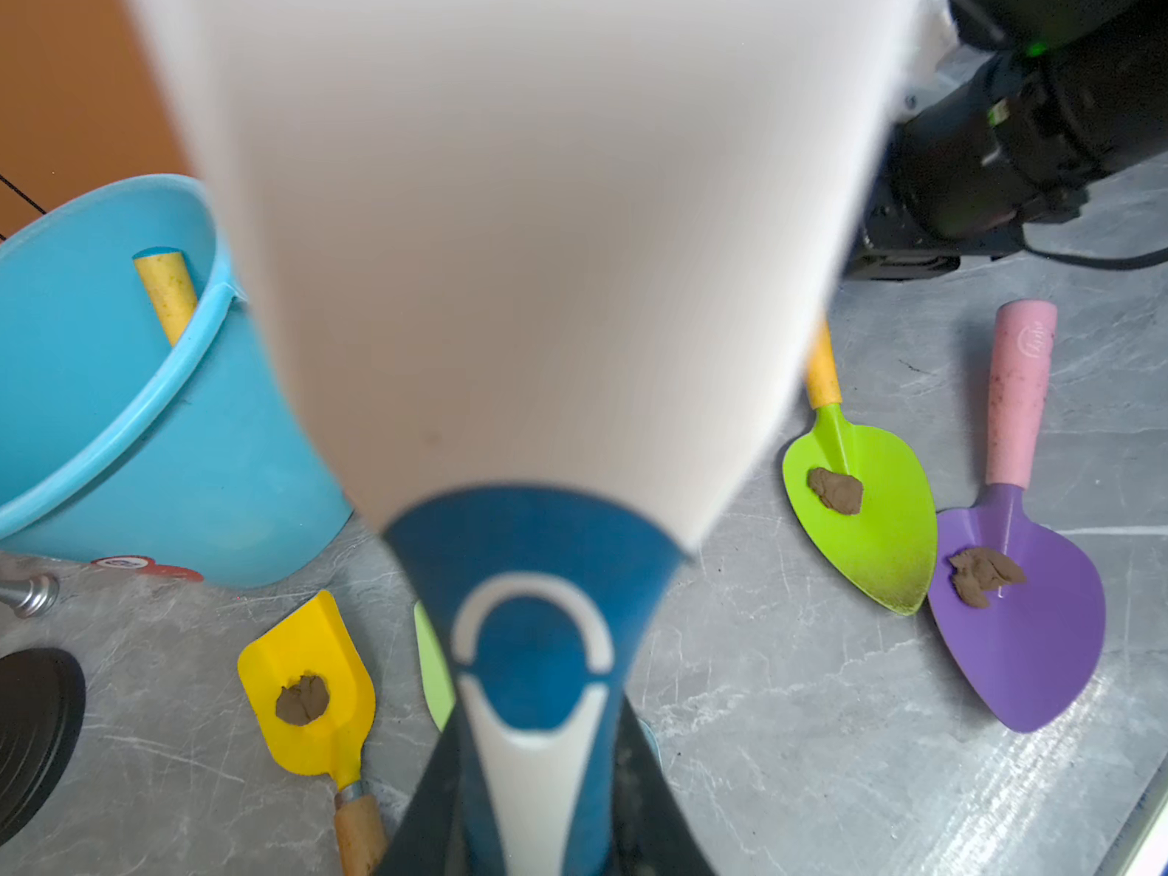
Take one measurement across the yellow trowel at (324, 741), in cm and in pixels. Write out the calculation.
Physical span ≈ 5.7 cm
Endpoints: (277, 763), (372, 720)
Span in the image = √((372 − 277)² + (763 − 720)²) = 104 px
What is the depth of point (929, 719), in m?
0.237
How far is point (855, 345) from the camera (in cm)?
33.2
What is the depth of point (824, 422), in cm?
29.8
